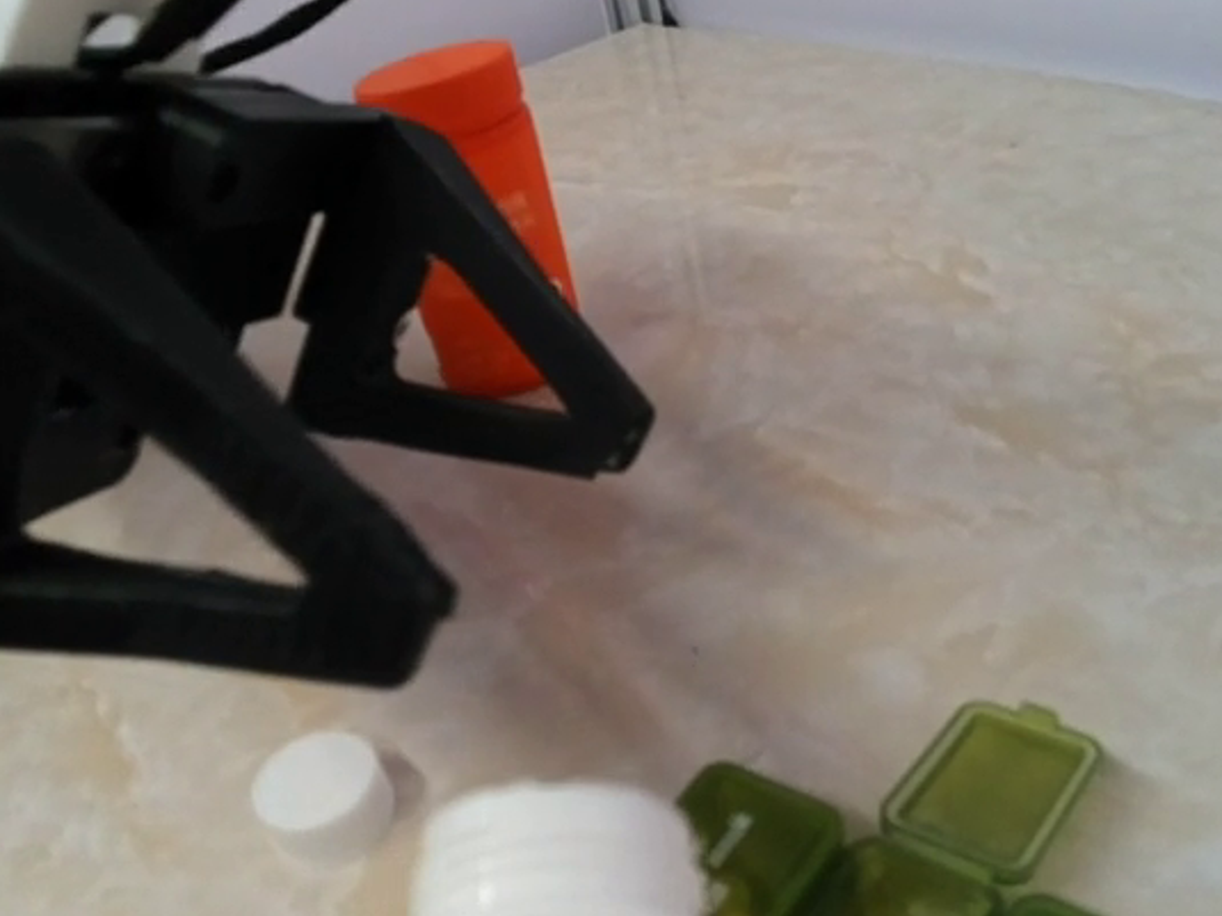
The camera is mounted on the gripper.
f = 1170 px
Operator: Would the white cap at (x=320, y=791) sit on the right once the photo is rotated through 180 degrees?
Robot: Yes.
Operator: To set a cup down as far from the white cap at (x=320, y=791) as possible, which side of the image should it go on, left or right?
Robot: Right.
